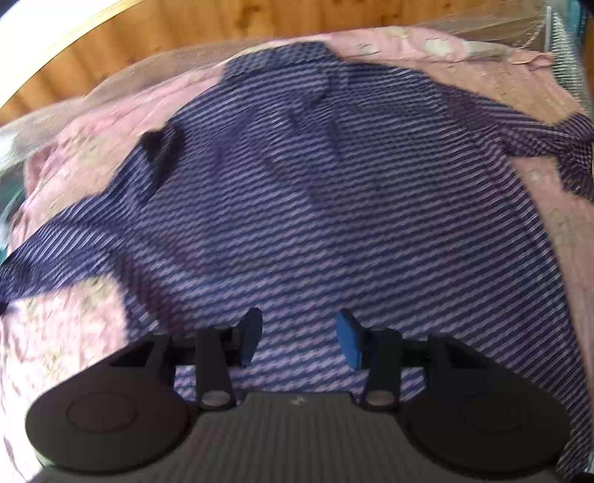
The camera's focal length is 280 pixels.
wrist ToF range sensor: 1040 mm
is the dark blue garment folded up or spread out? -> spread out
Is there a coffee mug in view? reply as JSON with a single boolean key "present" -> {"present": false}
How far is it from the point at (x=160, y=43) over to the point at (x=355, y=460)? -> 59.2 cm.
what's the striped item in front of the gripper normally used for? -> wearing on the upper body
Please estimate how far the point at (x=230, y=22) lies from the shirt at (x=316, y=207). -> 42.2 cm.
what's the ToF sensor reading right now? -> 1040 mm
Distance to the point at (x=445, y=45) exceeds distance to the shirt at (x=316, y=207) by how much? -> 11.6 cm.
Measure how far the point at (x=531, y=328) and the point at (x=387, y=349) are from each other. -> 20.7 cm.
